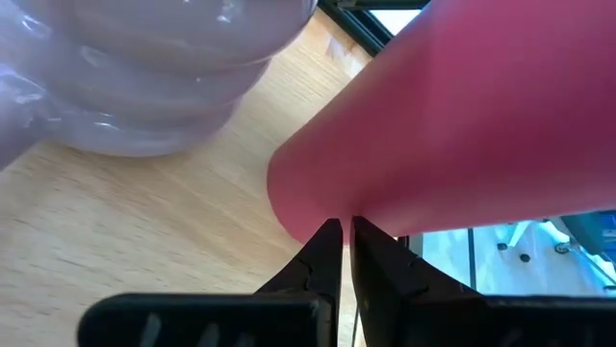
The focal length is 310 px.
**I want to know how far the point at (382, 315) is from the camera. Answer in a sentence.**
The camera is separated from the point at (382, 315) by 66 millimetres.

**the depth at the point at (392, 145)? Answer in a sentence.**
The z-distance from the camera to the point at (392, 145) is 97 millimetres.

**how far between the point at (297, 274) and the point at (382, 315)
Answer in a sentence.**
The actual distance between the point at (297, 274) and the point at (382, 315) is close to 20 millimetres.

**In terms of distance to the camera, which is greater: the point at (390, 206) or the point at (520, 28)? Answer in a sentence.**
Of the point at (390, 206) and the point at (520, 28), the one farther from the camera is the point at (390, 206).

